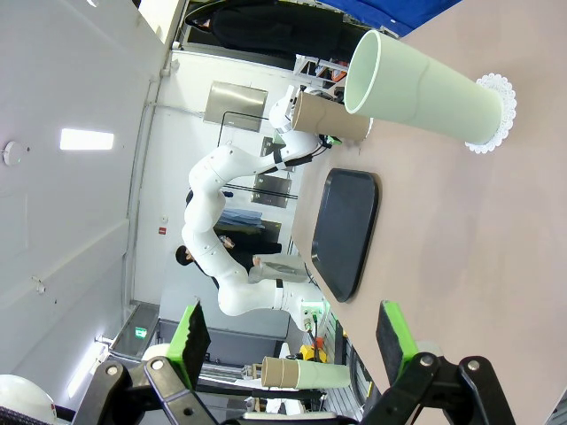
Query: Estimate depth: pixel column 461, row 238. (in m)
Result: 0.328m or so.
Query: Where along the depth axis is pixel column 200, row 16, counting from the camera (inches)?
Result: About 86.0in from the camera.
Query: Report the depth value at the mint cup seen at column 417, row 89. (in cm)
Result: 25.4cm or so.
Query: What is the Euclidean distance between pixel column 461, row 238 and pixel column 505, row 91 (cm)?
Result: 17.4cm or so.
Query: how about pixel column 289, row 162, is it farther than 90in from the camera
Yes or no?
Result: No.
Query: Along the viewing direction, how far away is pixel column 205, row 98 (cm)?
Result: Close to 419.9cm.
